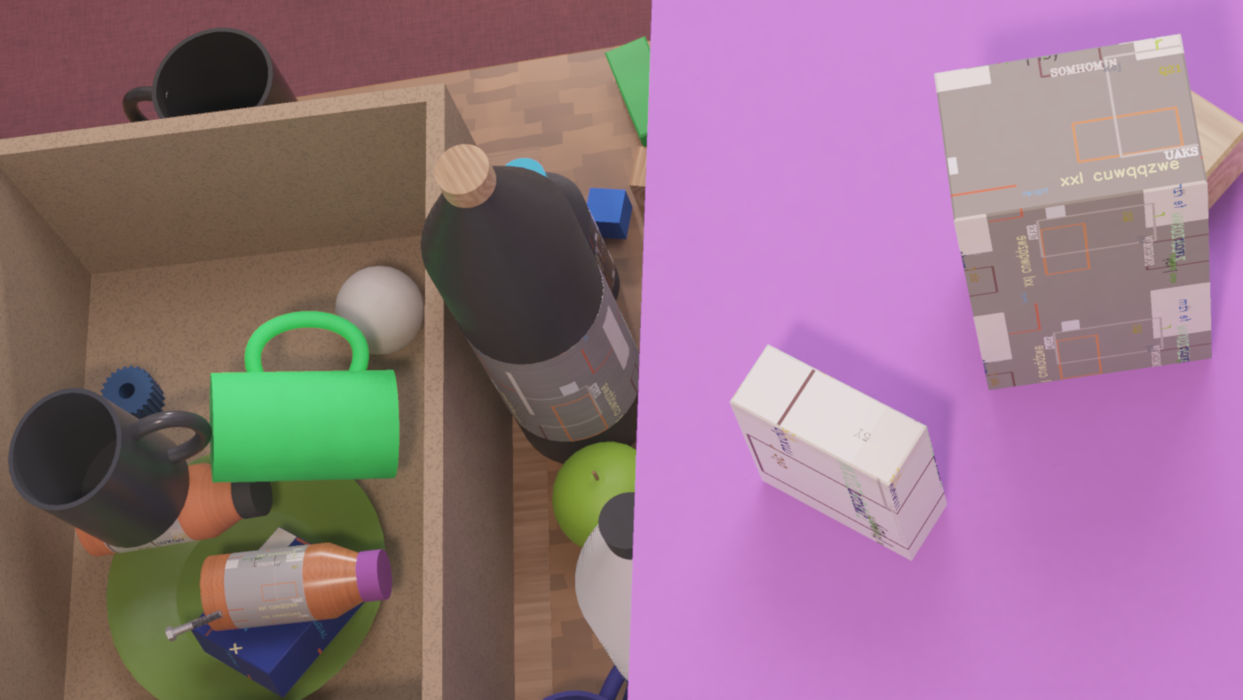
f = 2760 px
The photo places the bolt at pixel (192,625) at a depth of 1.6 meters.
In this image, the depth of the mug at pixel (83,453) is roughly 1.7 meters.
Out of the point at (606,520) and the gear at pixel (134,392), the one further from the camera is the gear at pixel (134,392).
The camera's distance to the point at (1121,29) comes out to 1.2 meters.
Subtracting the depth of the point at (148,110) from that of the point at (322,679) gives -1.0 meters.
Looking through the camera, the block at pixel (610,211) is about 1.8 meters away.
